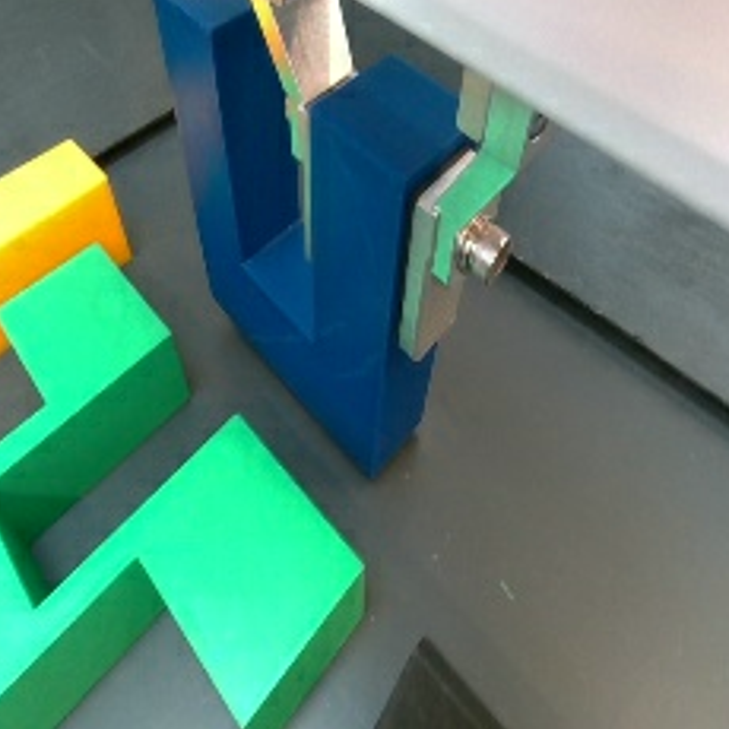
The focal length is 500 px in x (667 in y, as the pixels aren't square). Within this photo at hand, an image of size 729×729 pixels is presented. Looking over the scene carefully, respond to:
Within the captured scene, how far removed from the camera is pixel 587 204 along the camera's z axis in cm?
22.8

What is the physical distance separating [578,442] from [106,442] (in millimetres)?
183

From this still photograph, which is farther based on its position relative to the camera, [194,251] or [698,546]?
[194,251]

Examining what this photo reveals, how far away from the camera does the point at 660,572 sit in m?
0.173

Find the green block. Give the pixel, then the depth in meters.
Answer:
[141, 543], 0.143 meters

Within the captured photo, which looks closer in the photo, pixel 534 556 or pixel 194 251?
pixel 534 556

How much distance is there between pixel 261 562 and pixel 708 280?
193mm

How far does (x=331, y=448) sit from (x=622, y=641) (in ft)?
0.367

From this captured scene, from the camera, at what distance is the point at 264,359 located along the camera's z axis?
0.210 metres

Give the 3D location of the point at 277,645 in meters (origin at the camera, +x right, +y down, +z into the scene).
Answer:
(-0.023, 0.056, 0.130)

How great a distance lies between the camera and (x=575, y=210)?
0.230 meters

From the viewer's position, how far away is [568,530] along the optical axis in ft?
0.593

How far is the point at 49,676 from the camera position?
5.23 inches

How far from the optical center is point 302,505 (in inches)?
5.92

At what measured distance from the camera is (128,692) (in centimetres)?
14.9

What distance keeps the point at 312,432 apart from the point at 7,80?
8.94 inches

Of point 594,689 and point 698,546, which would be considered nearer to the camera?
point 594,689

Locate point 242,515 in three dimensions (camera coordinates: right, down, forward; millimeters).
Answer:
(-37, 34, 148)
